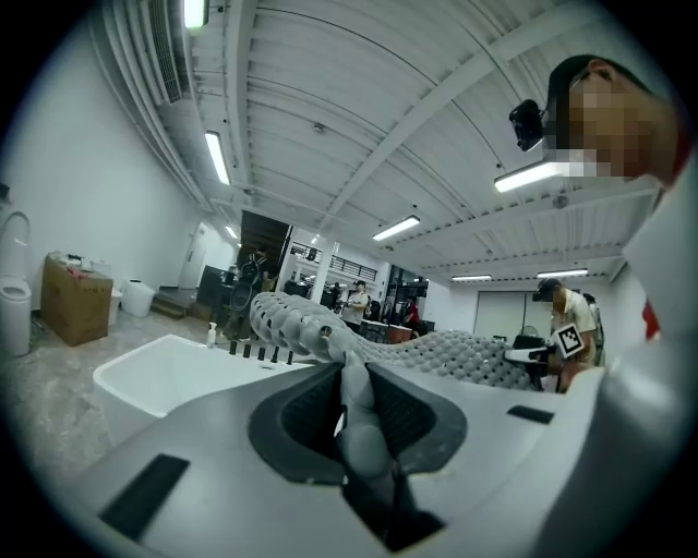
What distance separates the point at [249, 217] from the camera?
=> 3.60 m.
How far back from the lens is the point at [299, 222]?
=> 3.71 m.
Is the point at [460, 156] nearer the camera than the point at [265, 201], or is it the reverse?
=> The point at [460, 156].
Could you check which is nearer to the camera, the point at [333, 306] or the point at [347, 167]?
=> The point at [347, 167].
what is distance of the point at [462, 206] to the camera
=> 2.13 m.
Can you estimate how far the point at [299, 222] is from the point at [347, 167]?
=> 2.05 m.
how far is the point at [462, 206] from the point at [333, 306] in real life
=> 3.45 m.
